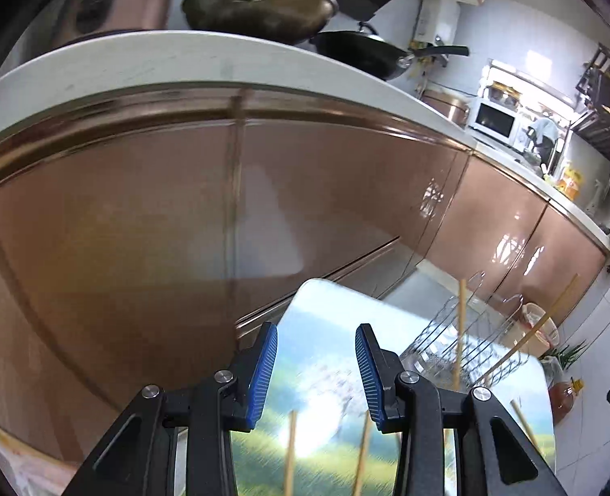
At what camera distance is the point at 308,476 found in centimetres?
18.9

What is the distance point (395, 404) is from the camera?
61 millimetres

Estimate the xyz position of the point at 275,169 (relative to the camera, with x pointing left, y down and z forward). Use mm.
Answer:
(36, -97, 296)

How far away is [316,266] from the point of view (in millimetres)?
500

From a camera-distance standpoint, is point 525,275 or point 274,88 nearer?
point 274,88

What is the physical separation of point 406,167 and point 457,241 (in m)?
0.849

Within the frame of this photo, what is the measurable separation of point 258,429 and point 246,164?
30.2 cm

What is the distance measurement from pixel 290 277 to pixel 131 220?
0.992ft

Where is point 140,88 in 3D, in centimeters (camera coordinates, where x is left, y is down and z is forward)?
(13.2, -13.0, 13.7)

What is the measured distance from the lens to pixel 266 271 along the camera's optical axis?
0.399m

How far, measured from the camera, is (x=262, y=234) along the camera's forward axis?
345 mm

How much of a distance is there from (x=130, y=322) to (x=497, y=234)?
137.5 centimetres

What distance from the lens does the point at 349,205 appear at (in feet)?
1.512

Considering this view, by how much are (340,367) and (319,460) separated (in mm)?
138

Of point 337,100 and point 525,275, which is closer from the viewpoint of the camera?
point 337,100

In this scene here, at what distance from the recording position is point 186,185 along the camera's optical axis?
0.228m

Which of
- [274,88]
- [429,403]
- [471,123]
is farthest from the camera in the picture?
[471,123]

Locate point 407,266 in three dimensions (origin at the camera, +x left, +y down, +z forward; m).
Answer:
(-0.481, 0.081, 1.107)

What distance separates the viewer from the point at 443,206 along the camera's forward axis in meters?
1.026

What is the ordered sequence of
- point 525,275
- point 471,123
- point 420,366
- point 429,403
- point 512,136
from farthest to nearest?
1. point 471,123
2. point 512,136
3. point 525,275
4. point 420,366
5. point 429,403

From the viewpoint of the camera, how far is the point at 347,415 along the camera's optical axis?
0.259m

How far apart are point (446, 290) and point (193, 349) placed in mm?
1328

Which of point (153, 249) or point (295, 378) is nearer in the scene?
point (153, 249)
